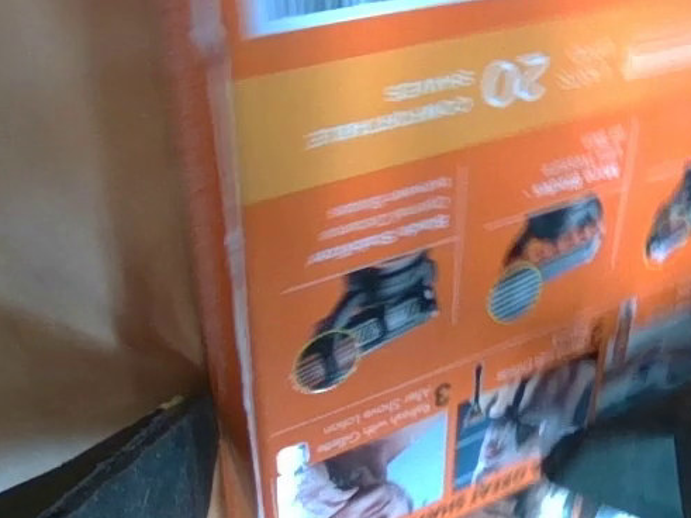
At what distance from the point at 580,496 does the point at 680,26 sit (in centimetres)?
8.1

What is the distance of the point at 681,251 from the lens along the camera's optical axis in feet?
0.49

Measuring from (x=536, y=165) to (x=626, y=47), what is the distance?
0.065 feet

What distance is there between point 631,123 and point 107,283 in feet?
0.26

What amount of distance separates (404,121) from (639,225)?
1.99 inches

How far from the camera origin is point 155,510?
12.1 cm

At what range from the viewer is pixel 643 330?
0.15 meters

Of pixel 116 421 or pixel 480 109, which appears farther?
pixel 116 421

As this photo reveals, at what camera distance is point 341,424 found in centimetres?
13.3

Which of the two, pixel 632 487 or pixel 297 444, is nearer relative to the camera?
pixel 297 444

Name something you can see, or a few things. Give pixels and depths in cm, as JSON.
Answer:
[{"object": "orange razor pack", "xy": [489, 210], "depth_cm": 12.6}]

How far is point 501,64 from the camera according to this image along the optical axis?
0.11 metres

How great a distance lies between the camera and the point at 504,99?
11.7cm

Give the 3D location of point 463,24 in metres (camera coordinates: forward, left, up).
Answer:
(0.109, -0.014, 0.028)

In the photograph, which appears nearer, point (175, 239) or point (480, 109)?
point (480, 109)

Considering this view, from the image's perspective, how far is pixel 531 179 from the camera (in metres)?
0.13

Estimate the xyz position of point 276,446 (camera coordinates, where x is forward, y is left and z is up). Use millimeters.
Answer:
(130, 9, -27)

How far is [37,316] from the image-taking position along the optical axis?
0.13 metres
